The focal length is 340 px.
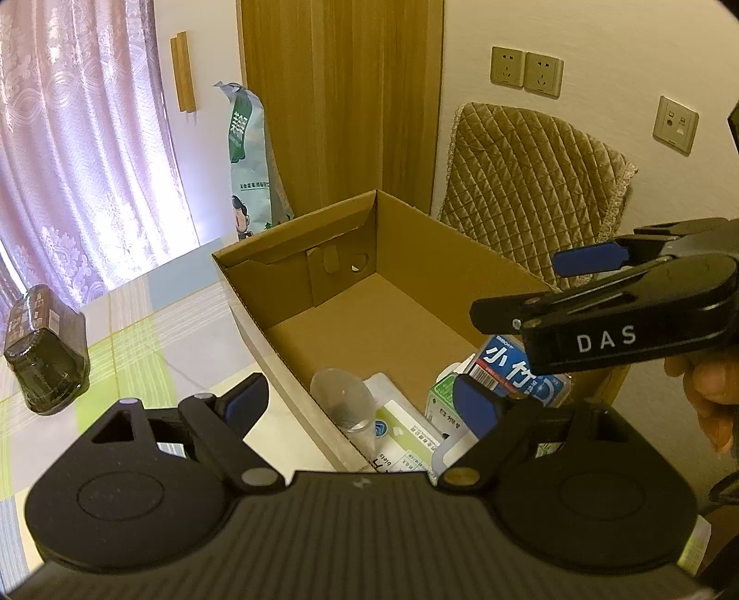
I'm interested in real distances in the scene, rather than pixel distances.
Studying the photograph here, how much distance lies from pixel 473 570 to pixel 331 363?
0.346 metres

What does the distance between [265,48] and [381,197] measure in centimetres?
33.7

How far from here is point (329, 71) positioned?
536 mm

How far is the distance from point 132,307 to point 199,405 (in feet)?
1.531

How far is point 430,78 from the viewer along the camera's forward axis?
0.699 m

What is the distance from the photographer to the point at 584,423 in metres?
0.073

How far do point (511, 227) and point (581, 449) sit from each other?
2.371 feet

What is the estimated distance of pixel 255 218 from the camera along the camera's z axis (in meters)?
0.424

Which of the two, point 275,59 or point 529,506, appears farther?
point 275,59

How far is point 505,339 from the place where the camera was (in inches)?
10.35

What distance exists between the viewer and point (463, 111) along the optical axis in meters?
0.674

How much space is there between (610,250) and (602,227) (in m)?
0.465

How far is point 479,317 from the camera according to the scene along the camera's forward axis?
0.170m

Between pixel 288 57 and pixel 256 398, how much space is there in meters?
0.570

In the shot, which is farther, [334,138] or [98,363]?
[334,138]

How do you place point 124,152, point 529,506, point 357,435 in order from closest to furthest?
point 529,506
point 357,435
point 124,152

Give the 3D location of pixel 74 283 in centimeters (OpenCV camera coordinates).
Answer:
(-116.7, -4.4, 103.9)

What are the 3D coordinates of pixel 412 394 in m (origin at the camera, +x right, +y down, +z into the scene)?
(0.052, 0.104, 0.345)

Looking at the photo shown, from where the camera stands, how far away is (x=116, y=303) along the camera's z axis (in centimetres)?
44.9

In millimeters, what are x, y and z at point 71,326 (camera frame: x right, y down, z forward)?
(-421, 46, 367)

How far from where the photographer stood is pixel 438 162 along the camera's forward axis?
86.7cm

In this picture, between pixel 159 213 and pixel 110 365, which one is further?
pixel 159 213

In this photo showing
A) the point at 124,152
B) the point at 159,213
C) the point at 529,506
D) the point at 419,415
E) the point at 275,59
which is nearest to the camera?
the point at 529,506
